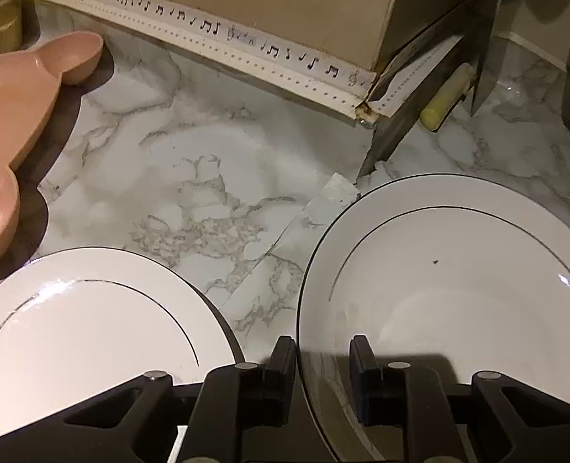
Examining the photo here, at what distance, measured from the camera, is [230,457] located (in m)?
0.063

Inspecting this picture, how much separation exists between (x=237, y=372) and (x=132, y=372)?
11.6cm

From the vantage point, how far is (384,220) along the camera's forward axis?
0.223 meters

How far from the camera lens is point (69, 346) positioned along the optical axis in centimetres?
19.0

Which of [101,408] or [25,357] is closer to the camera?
[101,408]

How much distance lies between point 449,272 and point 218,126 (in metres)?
0.189

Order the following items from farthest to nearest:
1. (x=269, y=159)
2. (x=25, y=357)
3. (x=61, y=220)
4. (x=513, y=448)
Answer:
(x=269, y=159), (x=61, y=220), (x=25, y=357), (x=513, y=448)

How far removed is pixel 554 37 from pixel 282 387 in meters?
0.427

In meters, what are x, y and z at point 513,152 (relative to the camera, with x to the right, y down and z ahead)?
(0.200, -0.072, 0.322)

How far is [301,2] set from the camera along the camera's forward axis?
8.48 inches

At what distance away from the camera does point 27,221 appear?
9.19 inches

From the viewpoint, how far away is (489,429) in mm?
72

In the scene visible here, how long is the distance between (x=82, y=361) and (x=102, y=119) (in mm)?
190

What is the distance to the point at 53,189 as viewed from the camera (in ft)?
0.822

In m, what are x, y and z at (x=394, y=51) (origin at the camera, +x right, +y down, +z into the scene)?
(0.066, -0.113, 0.235)

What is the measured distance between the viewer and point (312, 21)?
0.726 feet

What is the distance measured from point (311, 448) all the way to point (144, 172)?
7.78 inches

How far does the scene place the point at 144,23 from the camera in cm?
28.0

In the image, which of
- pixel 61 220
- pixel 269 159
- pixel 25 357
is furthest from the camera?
pixel 269 159

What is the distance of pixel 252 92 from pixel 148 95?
10.1 centimetres

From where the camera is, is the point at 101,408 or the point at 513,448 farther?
the point at 101,408

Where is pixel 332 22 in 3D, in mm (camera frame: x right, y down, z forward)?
(25, -119, 215)

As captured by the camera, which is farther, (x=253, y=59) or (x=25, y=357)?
(x=253, y=59)
